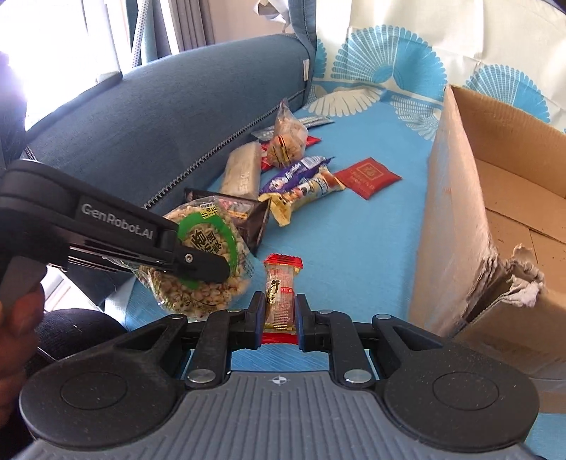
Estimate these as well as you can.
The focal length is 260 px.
The z-distance from the camera to the small red-ended candy bar at pixel 281,293 is 5 inches.
The image puts the cardboard box at pixel 495,219 at a depth of 9 inches.
From where the picture was taken, the blue sofa cover at pixel 353,247 is about 10 inches away.
Of the surface at 433,92 and the purple wrapper at pixel 297,172, the camera is farther from the surface at 433,92.
The depth of the surface at 366,26 is 16 inches.
distance from the blue sofa cover at pixel 353,247 to the cardboard box at pixel 495,219 is roughly 7 inches
The estimated depth of the surface at 436,37 from the camera is 15 inches.
